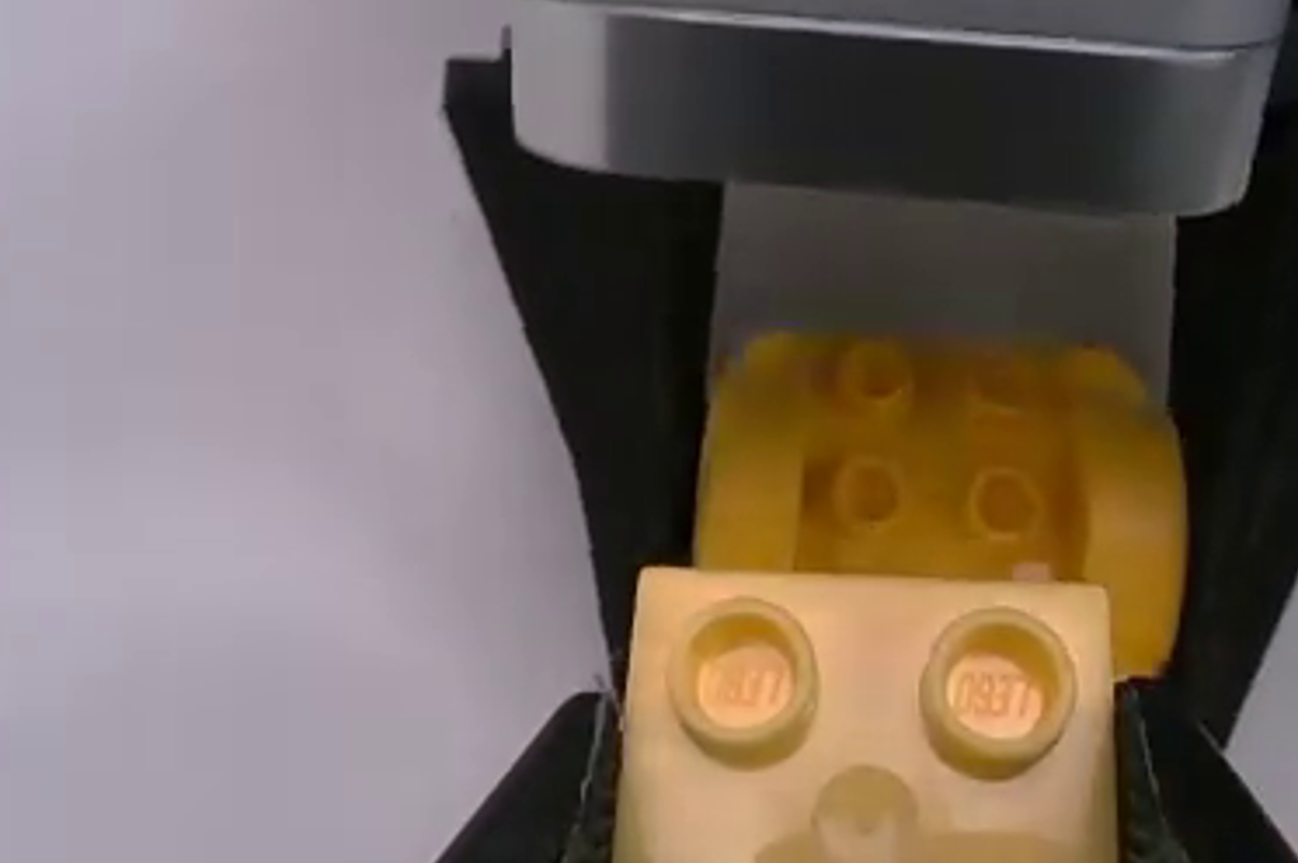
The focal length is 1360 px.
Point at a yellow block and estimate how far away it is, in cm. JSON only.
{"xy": [854, 454], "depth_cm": 14.1}
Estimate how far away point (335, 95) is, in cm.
21.6
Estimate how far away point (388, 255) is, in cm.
20.2
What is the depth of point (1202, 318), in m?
0.150
